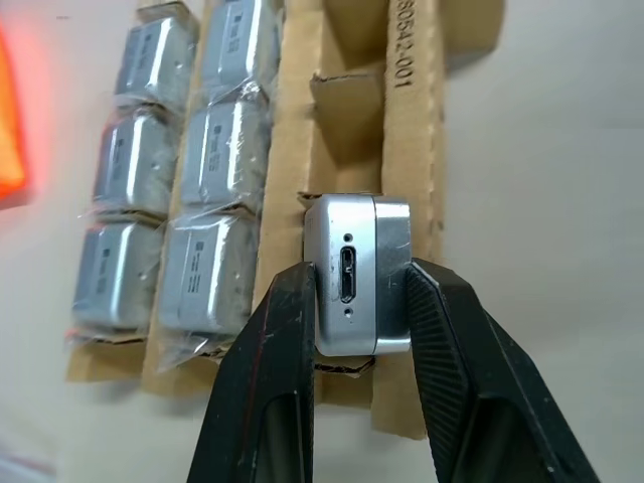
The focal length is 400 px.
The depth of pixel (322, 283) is 10 centimetres.
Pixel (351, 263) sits 10 centimetres from the camera.
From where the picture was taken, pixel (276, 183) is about 14 centimetres away.
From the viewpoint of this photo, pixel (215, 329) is 13 centimetres away.
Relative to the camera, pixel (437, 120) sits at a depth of 14 centimetres.
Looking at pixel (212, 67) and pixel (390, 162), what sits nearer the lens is pixel (390, 162).
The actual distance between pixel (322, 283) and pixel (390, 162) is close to 5 centimetres.
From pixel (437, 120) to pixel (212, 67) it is 9 centimetres.
